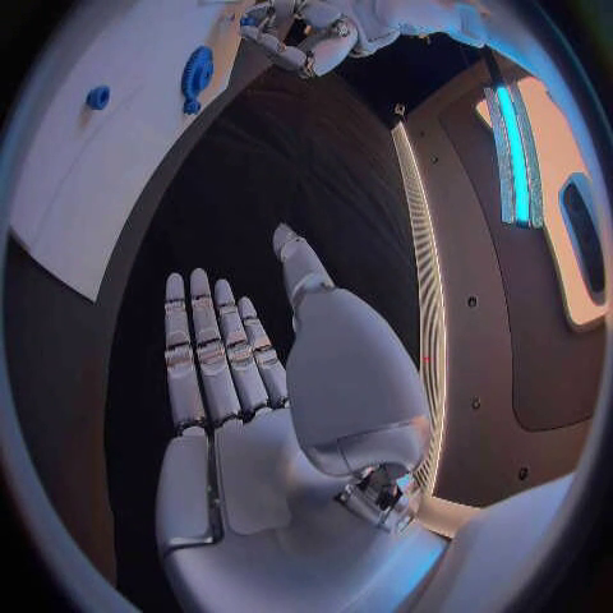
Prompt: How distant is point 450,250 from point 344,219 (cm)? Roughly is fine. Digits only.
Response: 112

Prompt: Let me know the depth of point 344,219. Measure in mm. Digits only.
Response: 1015

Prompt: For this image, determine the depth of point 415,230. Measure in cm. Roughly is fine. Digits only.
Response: 151

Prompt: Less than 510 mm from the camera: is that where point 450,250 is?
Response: no

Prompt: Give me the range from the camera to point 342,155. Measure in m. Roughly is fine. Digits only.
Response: 1.12

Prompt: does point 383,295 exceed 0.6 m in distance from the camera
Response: yes

